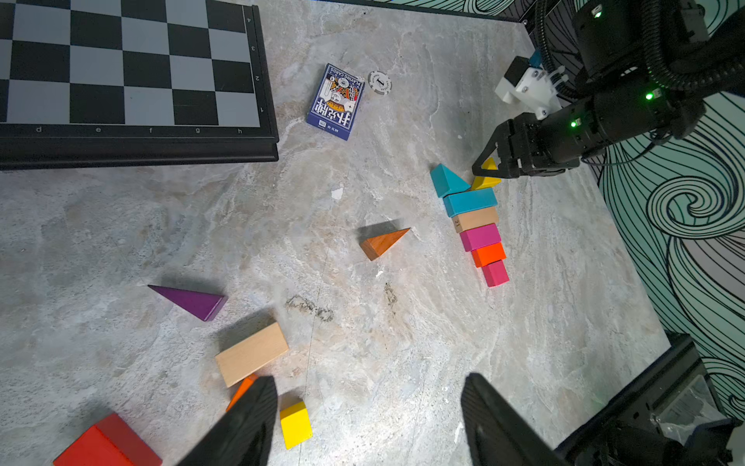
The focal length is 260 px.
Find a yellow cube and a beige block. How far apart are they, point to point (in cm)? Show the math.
Yellow cube: pixel (295, 423), depth ≈ 24.3 cm
Beige block: pixel (251, 352), depth ≈ 24.1 cm
Difference in the image plane ≈ 7.4 cm
Depth difference = 24.3 − 24.1 = 0.2 cm
Distance = √(difference in the image plane² + depth difference²) = √(7.4² + 0.2²) = 7.4 cm
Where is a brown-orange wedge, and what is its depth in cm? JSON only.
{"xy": [383, 242], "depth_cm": 31.3}
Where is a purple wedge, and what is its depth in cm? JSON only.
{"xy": [189, 300], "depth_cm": 23.7}
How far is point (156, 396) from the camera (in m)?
0.235
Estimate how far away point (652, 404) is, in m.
0.427
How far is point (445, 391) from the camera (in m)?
0.323
